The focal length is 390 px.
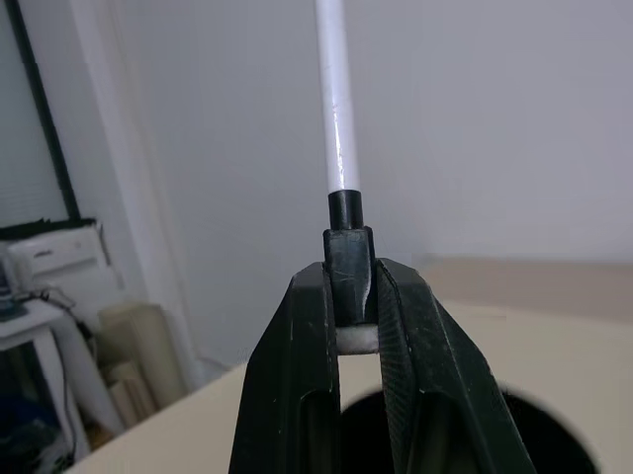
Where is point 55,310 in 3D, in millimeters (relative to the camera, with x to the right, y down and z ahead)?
(-643, 177, 950)

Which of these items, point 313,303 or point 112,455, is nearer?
point 313,303

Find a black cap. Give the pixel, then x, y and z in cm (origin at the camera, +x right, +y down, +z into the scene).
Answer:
[349, 272], at (0.8, 0.8, 9.4)

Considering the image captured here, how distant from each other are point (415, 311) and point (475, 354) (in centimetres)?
1.3

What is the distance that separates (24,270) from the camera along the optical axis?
44.23 inches

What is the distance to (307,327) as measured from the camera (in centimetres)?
6.9

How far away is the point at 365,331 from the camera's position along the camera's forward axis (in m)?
0.092

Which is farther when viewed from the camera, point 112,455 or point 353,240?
point 112,455

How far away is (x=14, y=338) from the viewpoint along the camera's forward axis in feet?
2.794

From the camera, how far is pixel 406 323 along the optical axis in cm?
7.0

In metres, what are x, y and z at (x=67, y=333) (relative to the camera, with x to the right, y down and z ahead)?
(-0.615, 0.234, 0.953)

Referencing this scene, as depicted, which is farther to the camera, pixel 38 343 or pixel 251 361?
pixel 38 343

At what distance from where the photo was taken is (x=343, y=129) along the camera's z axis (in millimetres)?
101

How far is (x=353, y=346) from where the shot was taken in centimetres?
9.1

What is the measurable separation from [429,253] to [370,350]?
24.84 inches

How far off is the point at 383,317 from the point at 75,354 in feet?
3.645

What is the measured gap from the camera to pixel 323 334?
67mm

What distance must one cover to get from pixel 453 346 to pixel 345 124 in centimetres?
6.2
